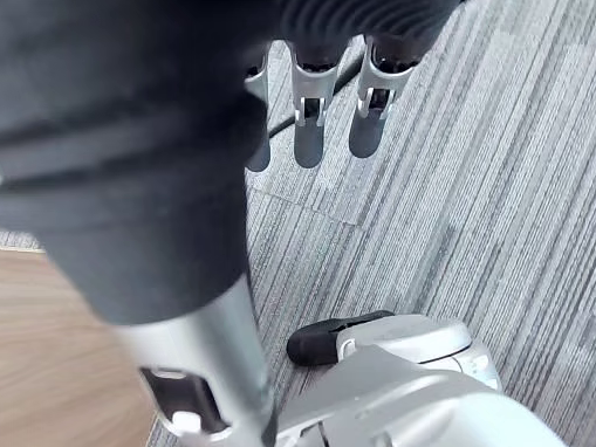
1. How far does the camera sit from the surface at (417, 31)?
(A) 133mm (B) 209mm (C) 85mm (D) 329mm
(C)
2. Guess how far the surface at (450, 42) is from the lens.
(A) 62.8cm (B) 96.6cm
(A)
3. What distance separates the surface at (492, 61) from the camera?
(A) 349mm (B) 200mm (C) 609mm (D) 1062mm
(C)
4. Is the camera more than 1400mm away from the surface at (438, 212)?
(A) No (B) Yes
(A)
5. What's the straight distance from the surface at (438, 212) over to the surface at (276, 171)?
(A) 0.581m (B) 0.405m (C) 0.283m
(C)
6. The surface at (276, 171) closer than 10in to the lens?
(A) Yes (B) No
(B)
